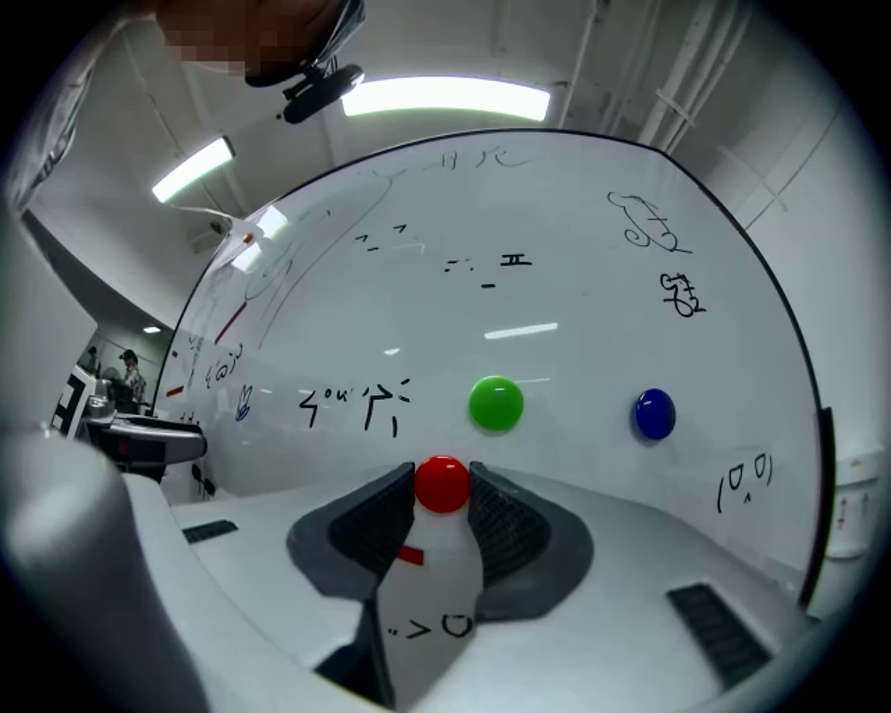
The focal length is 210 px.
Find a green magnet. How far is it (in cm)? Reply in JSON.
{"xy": [494, 404], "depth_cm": 10.9}
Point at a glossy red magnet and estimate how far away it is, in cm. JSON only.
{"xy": [444, 482], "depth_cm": 10.4}
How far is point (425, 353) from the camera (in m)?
0.136
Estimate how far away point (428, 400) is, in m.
0.124
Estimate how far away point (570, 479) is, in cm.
9.2
